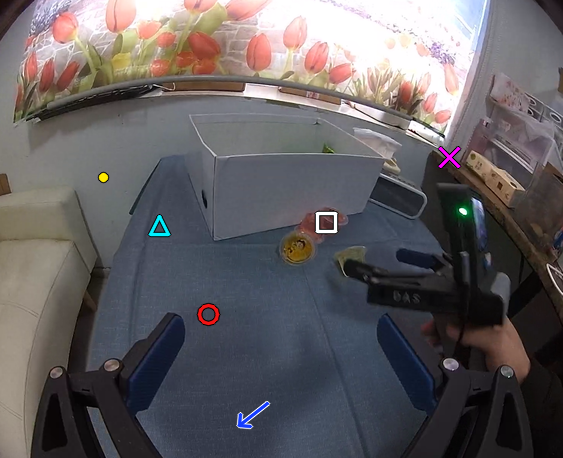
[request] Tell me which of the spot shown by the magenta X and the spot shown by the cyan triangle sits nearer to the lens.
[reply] spot shown by the cyan triangle
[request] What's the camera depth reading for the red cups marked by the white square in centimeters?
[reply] 34.4
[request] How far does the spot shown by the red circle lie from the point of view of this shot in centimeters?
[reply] 22.4
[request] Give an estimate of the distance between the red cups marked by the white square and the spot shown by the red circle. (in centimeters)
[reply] 21.0
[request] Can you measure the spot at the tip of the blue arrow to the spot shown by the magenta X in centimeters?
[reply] 100.6
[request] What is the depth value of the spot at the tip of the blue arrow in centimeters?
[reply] 14.4
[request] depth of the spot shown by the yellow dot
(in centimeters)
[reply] 55.8
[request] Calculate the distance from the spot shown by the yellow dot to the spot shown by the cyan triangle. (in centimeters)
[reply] 47.8
